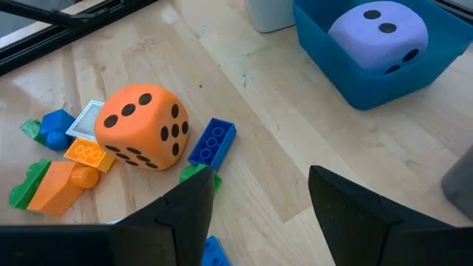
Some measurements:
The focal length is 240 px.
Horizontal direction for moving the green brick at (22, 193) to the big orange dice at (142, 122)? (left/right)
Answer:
right
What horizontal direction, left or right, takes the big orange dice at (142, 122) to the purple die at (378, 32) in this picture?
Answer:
right
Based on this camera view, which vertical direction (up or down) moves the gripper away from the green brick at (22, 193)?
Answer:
up
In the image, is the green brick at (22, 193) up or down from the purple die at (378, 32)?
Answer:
down
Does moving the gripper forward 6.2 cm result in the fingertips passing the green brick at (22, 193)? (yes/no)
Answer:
No.
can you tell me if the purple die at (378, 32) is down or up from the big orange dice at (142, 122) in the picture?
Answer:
up
